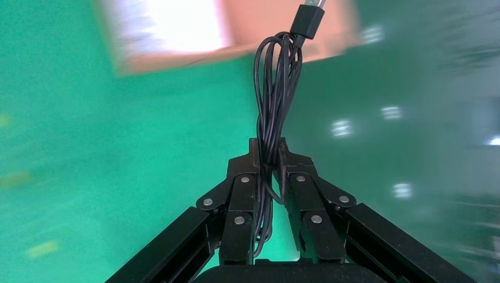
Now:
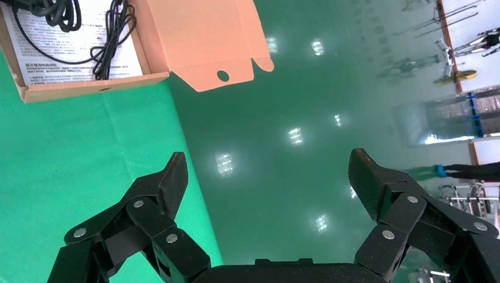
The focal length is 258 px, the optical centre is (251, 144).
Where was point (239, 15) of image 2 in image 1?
out of view
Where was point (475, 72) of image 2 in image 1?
out of view
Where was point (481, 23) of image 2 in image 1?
out of view
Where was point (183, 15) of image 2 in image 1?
out of view
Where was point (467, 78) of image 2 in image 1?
out of view
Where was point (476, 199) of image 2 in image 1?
out of view
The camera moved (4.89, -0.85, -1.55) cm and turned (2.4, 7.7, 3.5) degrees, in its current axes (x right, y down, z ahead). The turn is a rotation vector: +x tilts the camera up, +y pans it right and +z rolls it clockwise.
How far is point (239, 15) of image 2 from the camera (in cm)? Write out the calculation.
In image 1: out of view, so can't triangulate
Depth: about 59.3 cm
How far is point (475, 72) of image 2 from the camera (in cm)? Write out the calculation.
In image 1: out of view, so can't triangulate
Depth: about 347.3 cm
